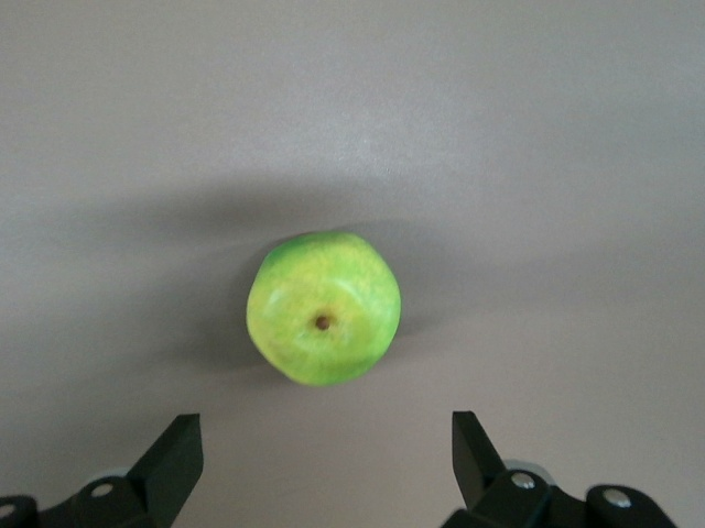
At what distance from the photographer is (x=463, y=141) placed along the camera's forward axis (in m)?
0.26

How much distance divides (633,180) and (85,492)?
0.32 metres

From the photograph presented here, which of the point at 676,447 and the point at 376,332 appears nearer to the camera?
the point at 376,332

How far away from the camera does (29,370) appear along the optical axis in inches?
10.31

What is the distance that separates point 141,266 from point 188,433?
151 millimetres

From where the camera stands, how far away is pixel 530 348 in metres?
0.29

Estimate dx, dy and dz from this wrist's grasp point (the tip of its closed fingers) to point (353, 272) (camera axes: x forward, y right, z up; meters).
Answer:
(0.045, 0.010, 0.057)

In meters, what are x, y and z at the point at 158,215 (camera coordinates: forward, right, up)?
(0.253, -0.117, 0.030)

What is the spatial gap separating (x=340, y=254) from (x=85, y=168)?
0.527 ft

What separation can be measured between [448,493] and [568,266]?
18.3 centimetres

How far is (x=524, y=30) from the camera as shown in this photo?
0.829ft

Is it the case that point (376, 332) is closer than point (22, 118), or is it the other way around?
point (376, 332)

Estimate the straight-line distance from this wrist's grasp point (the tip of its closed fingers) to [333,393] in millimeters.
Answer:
124

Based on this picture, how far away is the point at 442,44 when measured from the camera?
25.0 centimetres

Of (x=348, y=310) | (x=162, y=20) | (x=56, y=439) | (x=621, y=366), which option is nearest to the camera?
(x=348, y=310)

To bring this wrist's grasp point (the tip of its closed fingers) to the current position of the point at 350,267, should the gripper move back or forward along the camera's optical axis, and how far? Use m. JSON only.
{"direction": "forward", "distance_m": 0.046}

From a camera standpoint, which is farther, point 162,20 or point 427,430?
point 427,430

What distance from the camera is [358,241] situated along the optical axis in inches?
8.83

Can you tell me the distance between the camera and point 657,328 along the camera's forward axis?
30.0cm

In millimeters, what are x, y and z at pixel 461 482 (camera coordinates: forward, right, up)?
(136, 34, -70)

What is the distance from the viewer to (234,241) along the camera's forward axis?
0.26m

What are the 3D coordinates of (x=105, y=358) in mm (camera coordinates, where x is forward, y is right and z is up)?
(265, -157, -58)

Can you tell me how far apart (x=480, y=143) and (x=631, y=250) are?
13.0 cm

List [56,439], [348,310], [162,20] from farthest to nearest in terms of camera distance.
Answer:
[56,439] > [162,20] > [348,310]

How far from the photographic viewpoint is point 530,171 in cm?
27.0

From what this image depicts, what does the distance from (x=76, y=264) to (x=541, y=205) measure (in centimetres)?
29.1

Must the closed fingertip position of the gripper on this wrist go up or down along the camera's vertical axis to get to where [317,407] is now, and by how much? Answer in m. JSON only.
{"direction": "down", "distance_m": 0.036}
